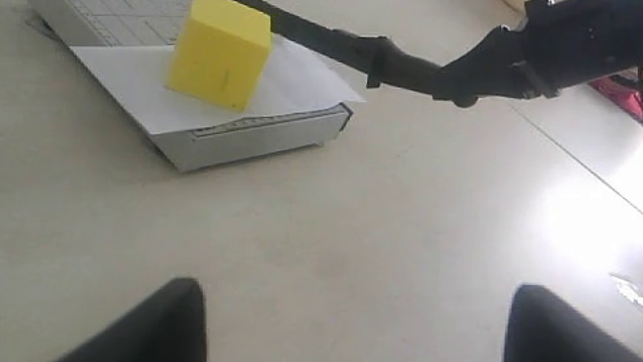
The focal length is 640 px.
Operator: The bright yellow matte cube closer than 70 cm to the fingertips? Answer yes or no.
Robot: Yes
